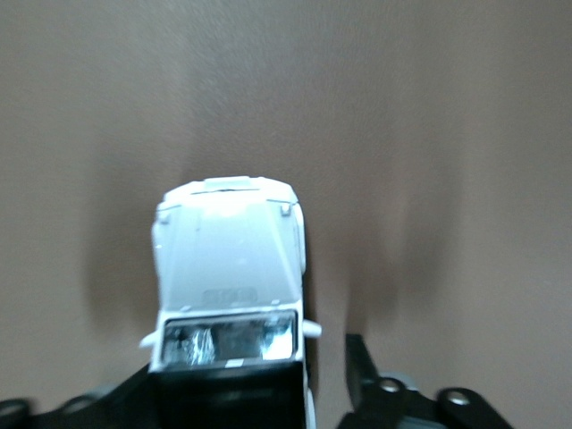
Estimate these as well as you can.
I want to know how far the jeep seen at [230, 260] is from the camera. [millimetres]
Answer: About 113 millimetres.
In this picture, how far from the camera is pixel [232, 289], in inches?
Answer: 4.5 inches.
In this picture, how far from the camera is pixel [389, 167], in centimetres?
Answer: 13.8 centimetres from the camera.
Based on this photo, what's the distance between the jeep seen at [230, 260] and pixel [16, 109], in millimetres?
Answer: I get 98 millimetres.
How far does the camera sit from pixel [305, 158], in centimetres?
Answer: I'd say 13.6 centimetres.
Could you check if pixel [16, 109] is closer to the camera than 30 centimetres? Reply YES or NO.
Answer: YES
